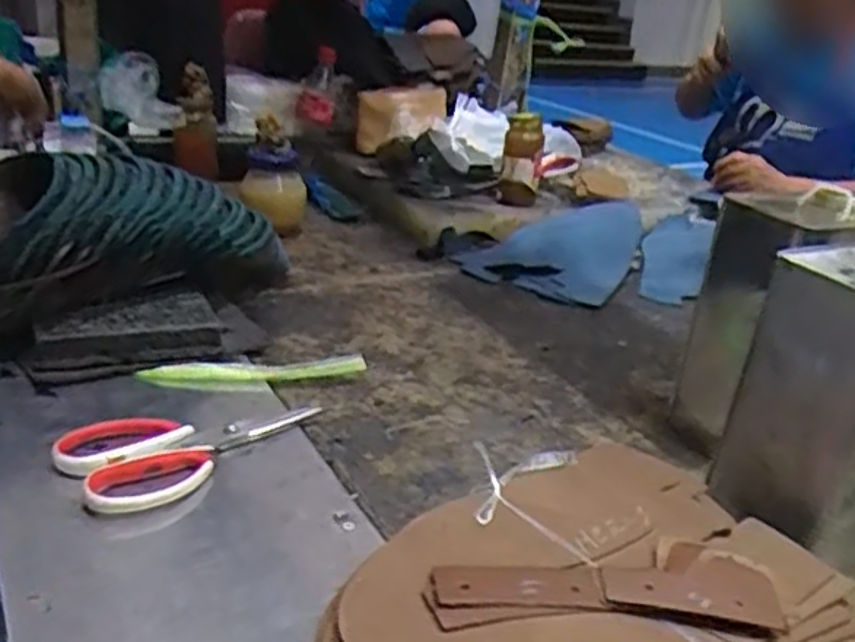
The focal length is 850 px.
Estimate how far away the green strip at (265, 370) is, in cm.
79.7
